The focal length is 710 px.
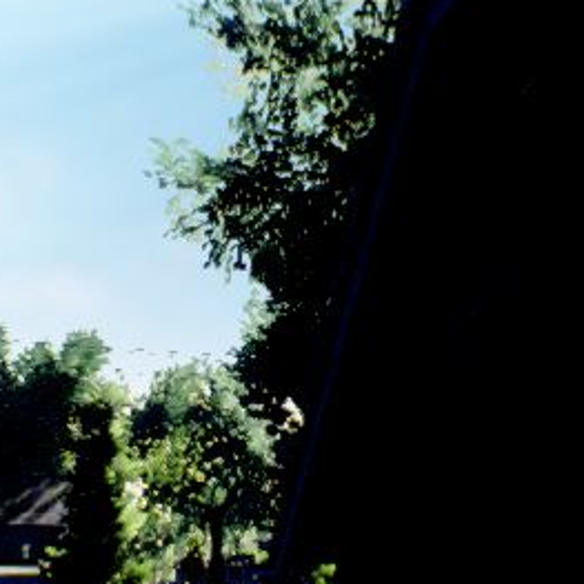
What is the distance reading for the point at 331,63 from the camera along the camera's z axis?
20.8 m

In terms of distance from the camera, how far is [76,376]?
69.7 m

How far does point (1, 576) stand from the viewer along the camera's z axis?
46.4m

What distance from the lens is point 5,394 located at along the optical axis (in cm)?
7319

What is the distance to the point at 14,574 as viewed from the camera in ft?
153

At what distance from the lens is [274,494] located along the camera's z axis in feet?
198
